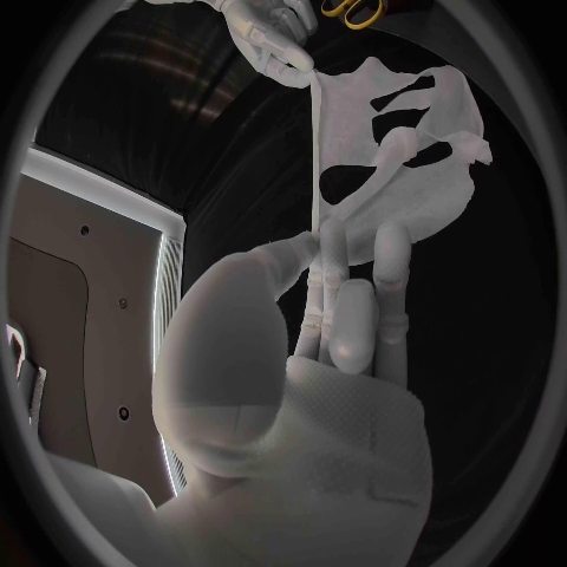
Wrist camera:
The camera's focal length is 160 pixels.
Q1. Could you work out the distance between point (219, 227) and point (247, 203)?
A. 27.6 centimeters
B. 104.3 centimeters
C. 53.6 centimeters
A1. A.

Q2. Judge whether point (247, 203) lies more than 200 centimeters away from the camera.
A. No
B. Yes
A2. A.

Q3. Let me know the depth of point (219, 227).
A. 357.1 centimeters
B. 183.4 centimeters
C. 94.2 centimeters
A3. C.

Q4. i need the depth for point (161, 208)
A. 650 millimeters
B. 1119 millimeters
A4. B.

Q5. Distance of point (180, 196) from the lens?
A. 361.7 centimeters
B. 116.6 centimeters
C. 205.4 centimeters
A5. B.

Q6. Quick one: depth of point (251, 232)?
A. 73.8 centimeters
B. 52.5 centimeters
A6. A.

